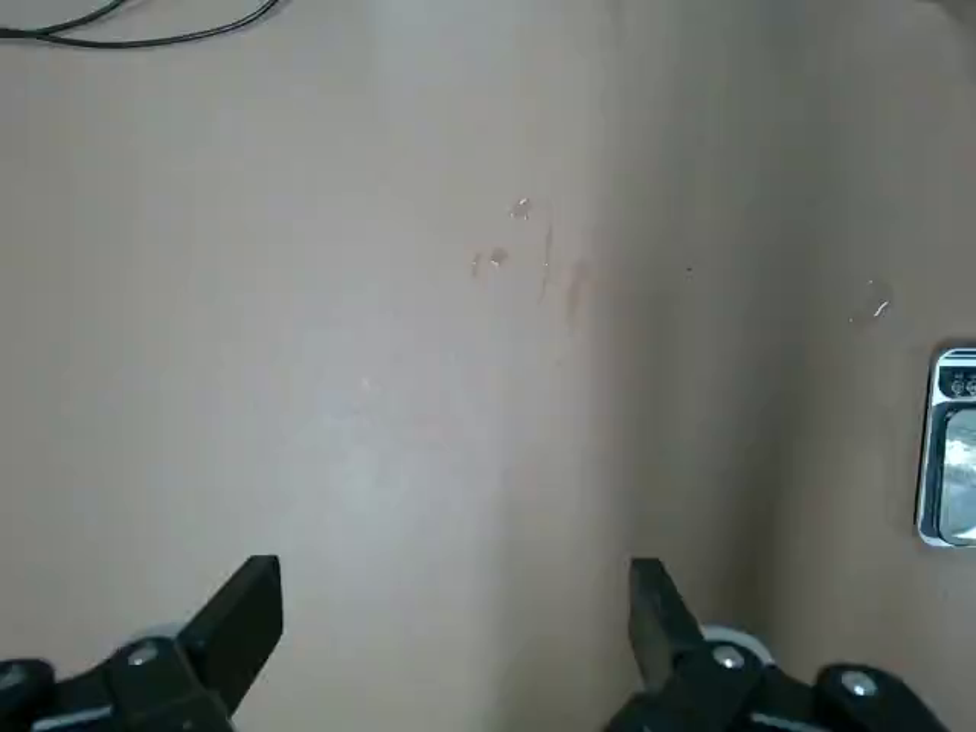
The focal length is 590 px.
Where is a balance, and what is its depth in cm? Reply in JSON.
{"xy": [953, 452], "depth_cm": 58.3}
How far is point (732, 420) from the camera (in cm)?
61.0
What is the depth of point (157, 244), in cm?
60.3
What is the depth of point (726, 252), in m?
0.589
